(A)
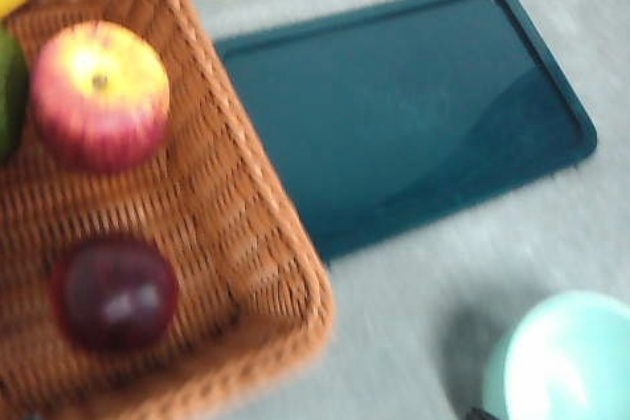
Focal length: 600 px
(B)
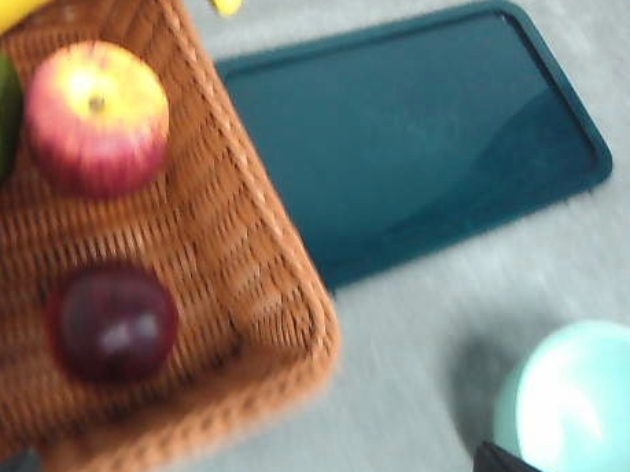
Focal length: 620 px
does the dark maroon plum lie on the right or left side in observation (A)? Left.
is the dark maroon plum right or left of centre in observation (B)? Left.
